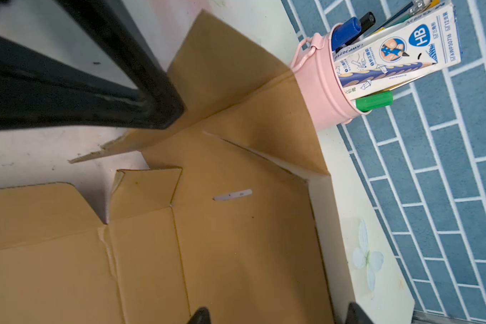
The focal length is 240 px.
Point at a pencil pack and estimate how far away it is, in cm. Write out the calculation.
Position in the image: (416, 47)
Edge pixels: (389, 27), (412, 80)
Apparent size = sqrt((412 - 389)**2 + (80 - 27)**2) = 58 px
Actual size ~ 5.3 cm
Distance from the camera = focal length * actual size / apparent size = 240 * 5.3 / 58 = 21.9 cm
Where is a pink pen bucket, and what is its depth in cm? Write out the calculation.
Position in the image: (331, 109)
Edge pixels: (305, 38), (343, 122)
Apparent size = sqrt((343 - 305)**2 + (122 - 38)**2) = 92 px
Actual size ~ 9.8 cm
Distance from the camera = focal length * actual size / apparent size = 240 * 9.8 / 92 = 25.6 cm
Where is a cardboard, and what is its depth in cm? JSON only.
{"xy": [65, 298], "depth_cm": 15.9}
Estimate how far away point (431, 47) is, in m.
0.22
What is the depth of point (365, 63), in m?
0.25
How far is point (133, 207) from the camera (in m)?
0.19
